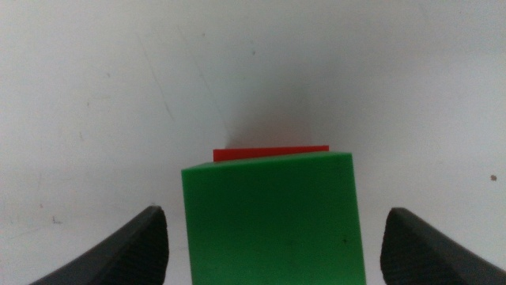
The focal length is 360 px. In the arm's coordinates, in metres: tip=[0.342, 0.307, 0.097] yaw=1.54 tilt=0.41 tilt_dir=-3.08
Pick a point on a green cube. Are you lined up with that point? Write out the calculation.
Green cube: at (273, 218)
Going straight down, the gripper lands at: (273, 237)
Gap right in the image: about 0.000 m
Gap up in the image: about 0.007 m
Image right, in the arm's axes = (cos(yaw), sin(yaw)) = (cos(1.54), sin(1.54)) = (0.031, 1.000)
Image up, in the arm's axes = (-sin(yaw), cos(yaw)) = (-1.000, 0.031)
Move = gap right * image right + gap up * image up = 0.000 * (0.031, 1.000) + 0.007 * (-1.000, 0.031) = (-0.007, 0.000) m
New position = tip + move = (0.342, 0.307) + (-0.007, 0.000) = (0.335, 0.307) m
Length of the move = sqrt((-0.007)^2 + 0.000^2) = 0.007 m
Lined up (within 0.02 m)? 0.007 < 0.02, so yes
